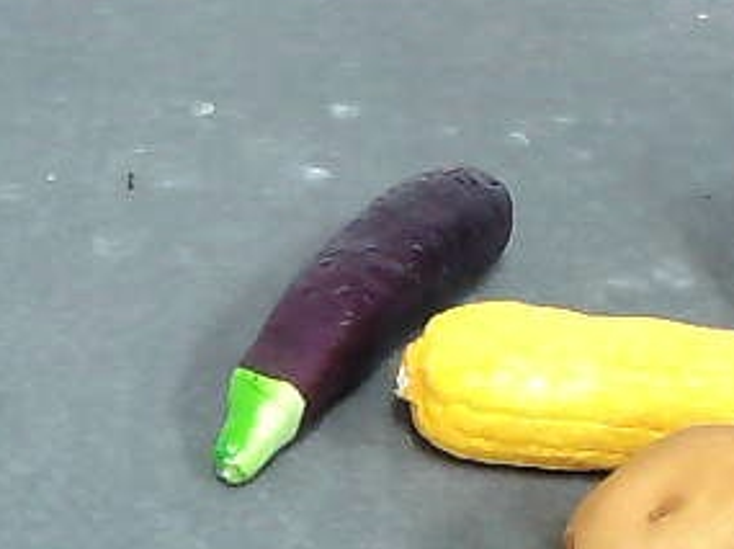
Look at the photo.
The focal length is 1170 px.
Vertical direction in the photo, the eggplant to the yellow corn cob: down.
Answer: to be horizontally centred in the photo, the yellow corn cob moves left.
